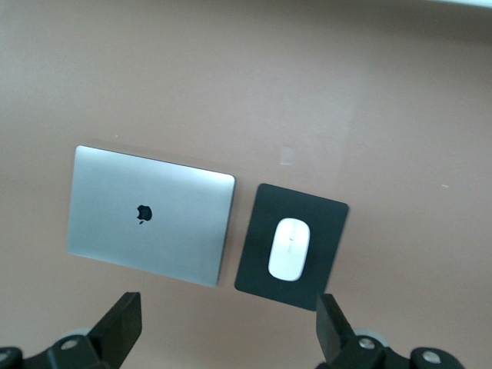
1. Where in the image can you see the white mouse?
(290, 248)
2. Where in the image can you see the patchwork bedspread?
I'd need a view that shows the patchwork bedspread, and this one doesn't.
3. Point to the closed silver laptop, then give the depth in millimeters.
(149, 222), 550 mm
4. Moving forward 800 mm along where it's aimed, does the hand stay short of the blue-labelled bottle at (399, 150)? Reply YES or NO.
The camera can't see the blue-labelled bottle from here.
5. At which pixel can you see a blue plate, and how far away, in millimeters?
I can't answer that: there isn't a blue plate in the photo.
